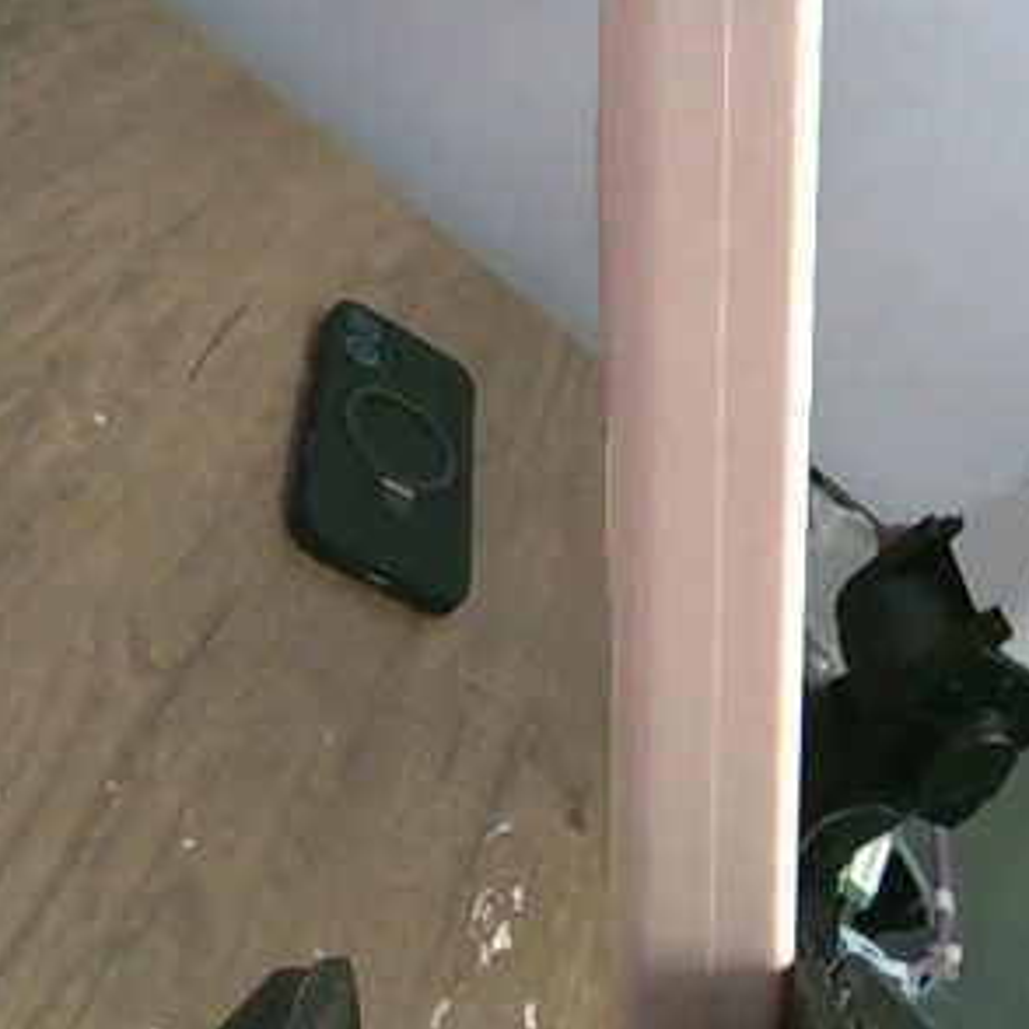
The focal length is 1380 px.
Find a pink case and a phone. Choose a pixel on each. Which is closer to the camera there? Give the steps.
Pink case: at (708, 89), depth ≈ 8.5 cm
Phone: at (383, 467), depth ≈ 54.2 cm
Depths: 8.5 < 54.2
Answer: pink case
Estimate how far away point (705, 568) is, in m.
0.089
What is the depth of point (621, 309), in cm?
8.9
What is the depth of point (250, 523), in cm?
49.3
